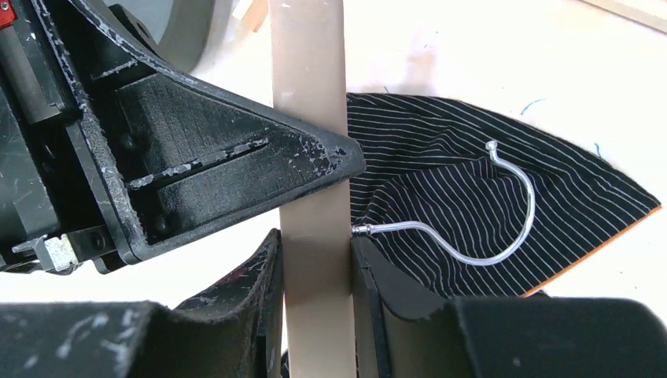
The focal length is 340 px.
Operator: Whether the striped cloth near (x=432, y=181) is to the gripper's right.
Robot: yep
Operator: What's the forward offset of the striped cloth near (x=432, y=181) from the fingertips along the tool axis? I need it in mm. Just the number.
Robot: 81
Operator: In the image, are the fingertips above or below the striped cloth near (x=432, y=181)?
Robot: below
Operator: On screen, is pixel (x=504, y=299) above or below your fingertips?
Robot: below
